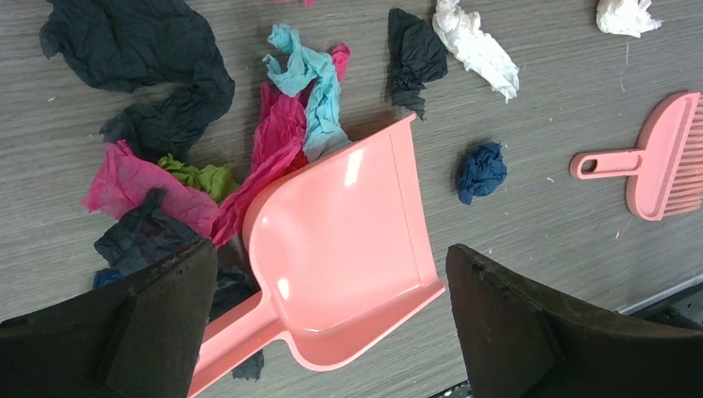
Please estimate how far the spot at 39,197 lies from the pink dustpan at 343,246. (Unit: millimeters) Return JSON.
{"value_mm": 170}
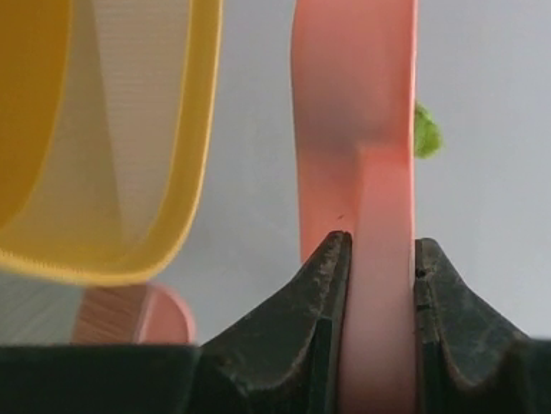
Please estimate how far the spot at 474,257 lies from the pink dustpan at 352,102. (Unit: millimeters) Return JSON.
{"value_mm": 739}
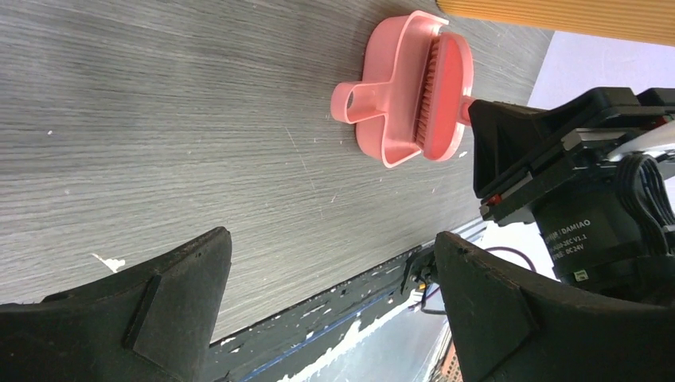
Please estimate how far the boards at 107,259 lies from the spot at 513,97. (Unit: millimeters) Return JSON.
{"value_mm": 678}
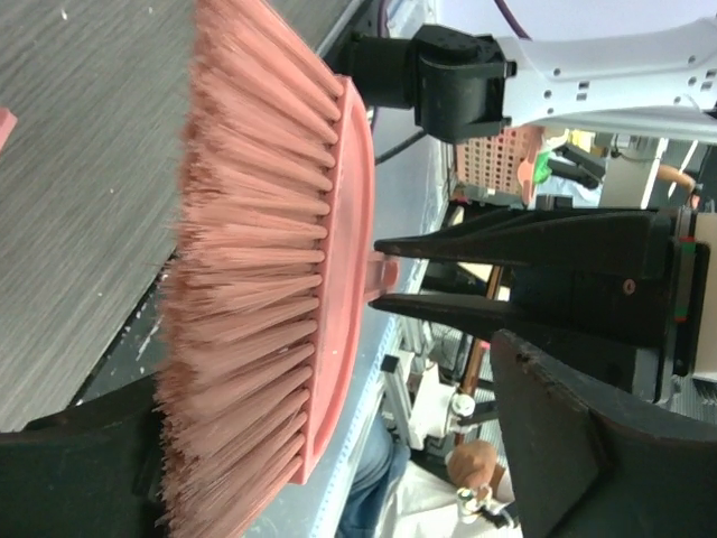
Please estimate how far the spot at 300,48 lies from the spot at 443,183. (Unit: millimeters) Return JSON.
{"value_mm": 943}
